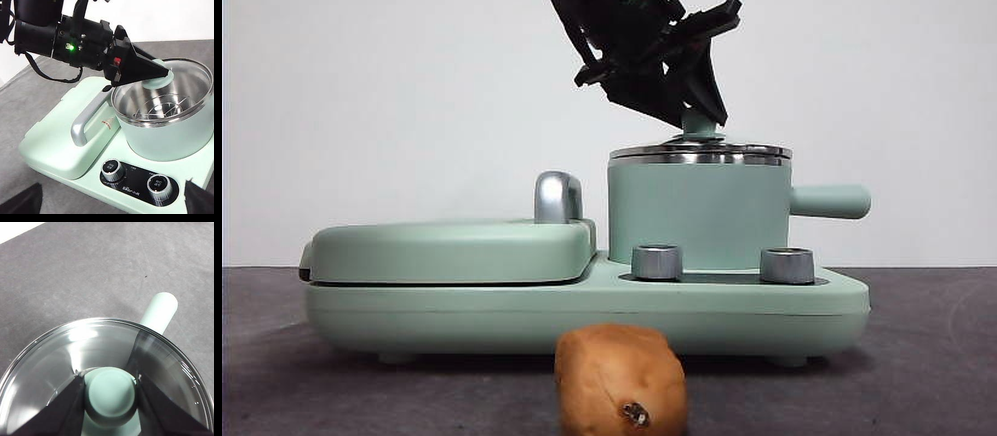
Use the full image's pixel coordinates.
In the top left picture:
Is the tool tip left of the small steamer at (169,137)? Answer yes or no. yes
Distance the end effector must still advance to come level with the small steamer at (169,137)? 22.4 cm
